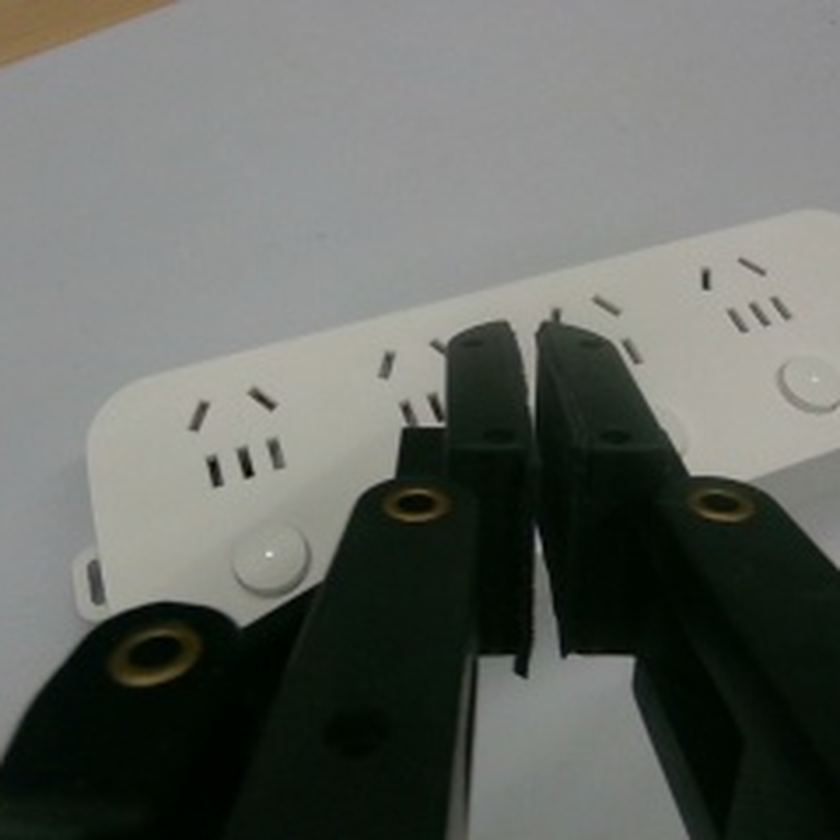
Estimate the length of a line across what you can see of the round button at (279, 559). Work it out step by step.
True size ≈ 1.4 cm
Edge pixels: (238, 580), (307, 546)
Size in the image = √((307 - 238)² + (580 - 546)²) = 77 px
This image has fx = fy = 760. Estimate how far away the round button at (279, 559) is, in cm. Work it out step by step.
Depth = focal length × true size / size in the image = 760 × 1.4 / 77 = 13.8 cm
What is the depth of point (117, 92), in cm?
27.2
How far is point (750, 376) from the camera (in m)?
0.177
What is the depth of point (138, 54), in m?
0.287
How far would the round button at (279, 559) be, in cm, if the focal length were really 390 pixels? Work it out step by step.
Depth = focal length × true size / size in the image = 390 × 1.4 / 77 = 7.1 cm
